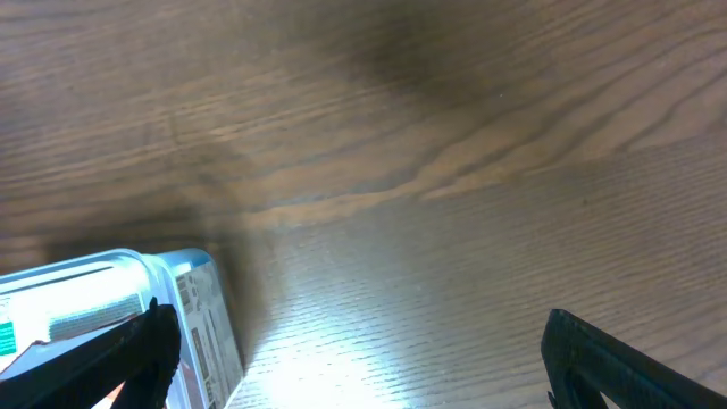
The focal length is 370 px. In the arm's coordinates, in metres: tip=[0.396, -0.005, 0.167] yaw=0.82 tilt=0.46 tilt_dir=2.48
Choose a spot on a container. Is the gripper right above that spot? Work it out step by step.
Container: pixel (64, 297)
Spot straight below the gripper: (371, 258)
Error right in the image ≈ -0.182 m
Error up in the image ≈ -0.018 m
Image right, in the arm's axes = (cos(yaw), sin(yaw)) = (cos(0.82), sin(0.82)) = (0.682, 0.731)
Image up, in the arm's axes = (-sin(yaw), cos(yaw)) = (-0.731, 0.682)
Move = error right × image right + error up × image up = -0.182 × (0.682, 0.731) + (-0.018) × (-0.731, 0.682) = (-0.111, -0.145) m
Target = tip + move = (0.396, -0.005) + (-0.111, -0.145) = (0.285, -0.150) m
Length of the move = √((-0.111)² + (-0.145)²) = 0.183 m
Lined up (within 0.02 m)? 0.183 ≥ 0.02, so no
